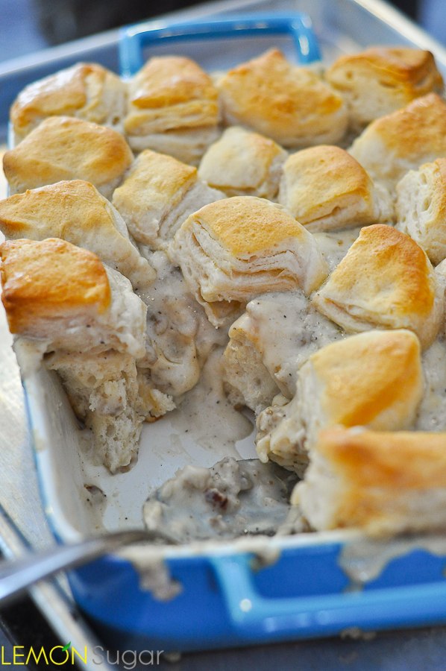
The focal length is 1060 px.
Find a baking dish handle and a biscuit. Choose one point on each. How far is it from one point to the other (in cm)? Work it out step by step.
Baking dish handle: pixel (216, 30), depth ≈ 57.1 cm
Biscuit: pixel (345, 394), depth ≈ 37.7 cm
Difference across the image ≈ 19.2 cm
Depth difference = 57.1 − 37.7 = 19.4 cm
Straight-line distance = √(difference across the image² + depth difference²) = √(19.2² + 19.4²) = 27.3 cm
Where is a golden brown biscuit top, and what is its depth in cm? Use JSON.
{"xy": [277, 91], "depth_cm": 49.4}
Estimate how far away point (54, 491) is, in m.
0.371
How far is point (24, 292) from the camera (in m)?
0.393
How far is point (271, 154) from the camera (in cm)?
46.6
